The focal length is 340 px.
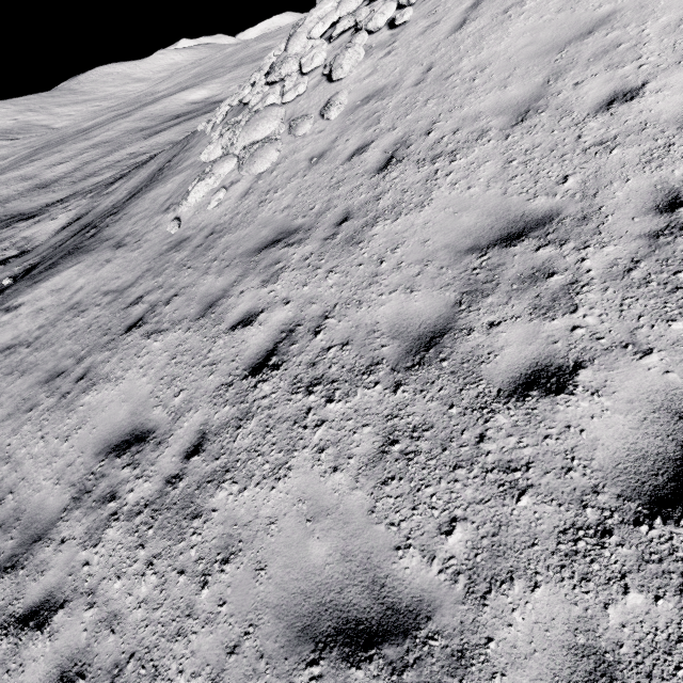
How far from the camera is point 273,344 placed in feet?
15.7

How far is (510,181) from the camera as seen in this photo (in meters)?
4.56

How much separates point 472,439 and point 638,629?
141cm

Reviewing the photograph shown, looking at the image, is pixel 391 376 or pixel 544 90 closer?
pixel 391 376

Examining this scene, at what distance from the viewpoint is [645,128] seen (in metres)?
4.02

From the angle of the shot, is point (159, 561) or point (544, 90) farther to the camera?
point (544, 90)

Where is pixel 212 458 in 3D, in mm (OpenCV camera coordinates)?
(-1544, 1404, 4102)

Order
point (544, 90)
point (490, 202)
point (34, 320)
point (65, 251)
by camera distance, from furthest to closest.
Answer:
1. point (65, 251)
2. point (34, 320)
3. point (544, 90)
4. point (490, 202)

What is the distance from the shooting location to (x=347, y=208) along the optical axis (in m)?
6.01

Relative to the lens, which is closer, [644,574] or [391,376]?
[644,574]

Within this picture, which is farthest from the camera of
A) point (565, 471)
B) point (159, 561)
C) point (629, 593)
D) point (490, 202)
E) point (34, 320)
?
point (34, 320)

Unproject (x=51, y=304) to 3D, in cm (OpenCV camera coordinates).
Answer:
(-894, -114, 1053)

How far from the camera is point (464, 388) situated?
3256mm

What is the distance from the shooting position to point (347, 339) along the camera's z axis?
4238 mm

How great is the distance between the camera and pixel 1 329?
10.9 metres

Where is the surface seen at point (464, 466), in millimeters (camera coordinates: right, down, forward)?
(1036, 1054, 2869)

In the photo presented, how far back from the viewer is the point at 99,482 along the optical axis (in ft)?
15.5

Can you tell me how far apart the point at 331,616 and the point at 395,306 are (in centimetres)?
309

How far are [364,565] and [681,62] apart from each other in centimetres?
684

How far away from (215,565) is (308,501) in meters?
1.12

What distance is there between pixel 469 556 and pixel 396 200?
484 centimetres

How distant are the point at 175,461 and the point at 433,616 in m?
3.39

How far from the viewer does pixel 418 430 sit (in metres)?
3.22
